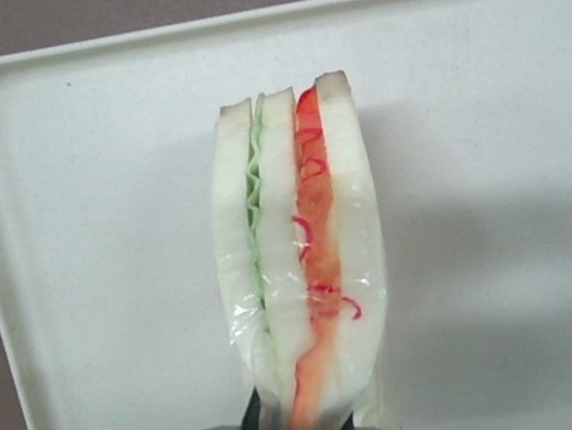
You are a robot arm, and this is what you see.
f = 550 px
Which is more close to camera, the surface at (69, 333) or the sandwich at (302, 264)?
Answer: the sandwich at (302, 264)
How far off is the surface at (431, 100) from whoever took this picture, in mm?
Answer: 236 mm
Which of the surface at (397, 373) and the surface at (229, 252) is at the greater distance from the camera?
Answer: the surface at (397, 373)
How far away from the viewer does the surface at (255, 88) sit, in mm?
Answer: 247 mm
